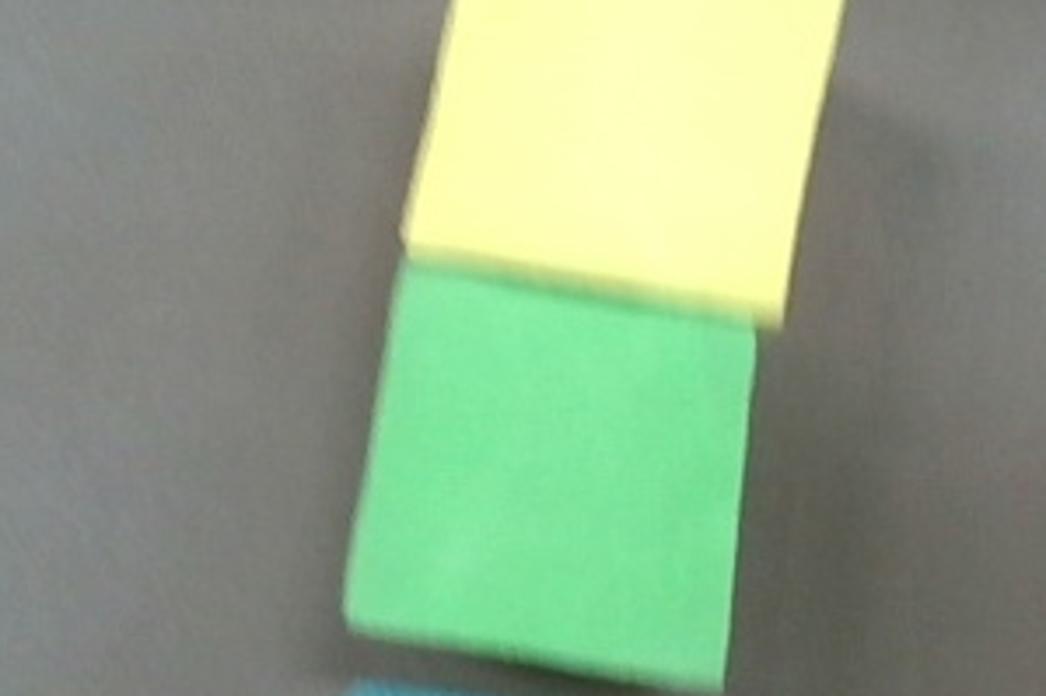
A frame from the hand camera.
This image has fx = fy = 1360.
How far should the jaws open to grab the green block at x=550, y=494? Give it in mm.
58mm
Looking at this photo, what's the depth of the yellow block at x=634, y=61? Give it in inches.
8.5in
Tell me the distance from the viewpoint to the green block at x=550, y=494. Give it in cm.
21.1cm
